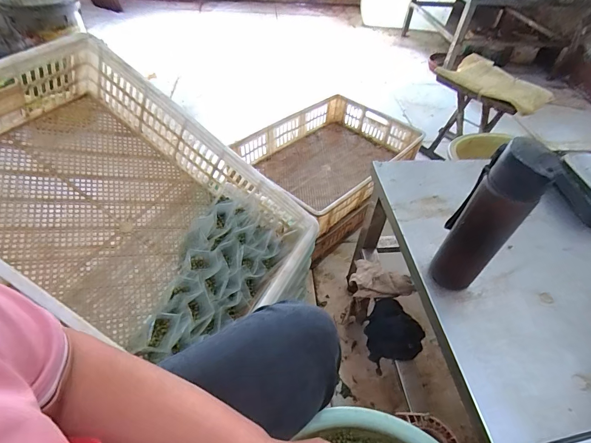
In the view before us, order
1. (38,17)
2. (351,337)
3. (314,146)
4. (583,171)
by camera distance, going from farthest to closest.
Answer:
(38,17) → (314,146) → (351,337) → (583,171)

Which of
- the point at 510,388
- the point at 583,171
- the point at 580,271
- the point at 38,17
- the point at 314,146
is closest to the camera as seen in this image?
the point at 510,388

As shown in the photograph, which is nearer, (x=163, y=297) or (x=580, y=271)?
(x=580, y=271)

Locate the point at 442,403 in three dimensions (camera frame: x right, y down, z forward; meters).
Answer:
(0.347, 0.430, 0.804)

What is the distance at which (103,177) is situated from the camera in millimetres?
748

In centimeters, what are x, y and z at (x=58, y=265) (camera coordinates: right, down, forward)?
(-44.1, 8.3, 63.4)

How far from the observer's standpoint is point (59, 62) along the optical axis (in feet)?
2.247

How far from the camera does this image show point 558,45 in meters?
2.199

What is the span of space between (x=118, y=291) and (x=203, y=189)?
317 mm

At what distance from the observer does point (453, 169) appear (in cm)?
70.1

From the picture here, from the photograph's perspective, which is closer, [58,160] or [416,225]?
[416,225]

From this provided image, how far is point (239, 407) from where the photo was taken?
0.359m

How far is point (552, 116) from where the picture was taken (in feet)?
5.835

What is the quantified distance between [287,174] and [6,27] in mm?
1469

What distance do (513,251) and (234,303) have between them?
50.2 centimetres

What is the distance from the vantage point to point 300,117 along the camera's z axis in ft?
4.203

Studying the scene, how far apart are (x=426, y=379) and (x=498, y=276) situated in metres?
0.434

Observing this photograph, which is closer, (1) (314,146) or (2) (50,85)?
(2) (50,85)

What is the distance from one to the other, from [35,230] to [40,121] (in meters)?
0.252

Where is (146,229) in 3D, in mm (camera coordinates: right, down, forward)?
(-323, 18, 738)

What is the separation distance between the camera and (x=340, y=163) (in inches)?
47.32

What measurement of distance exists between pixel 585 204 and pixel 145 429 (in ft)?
2.587

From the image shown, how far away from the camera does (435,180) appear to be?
2.244 feet
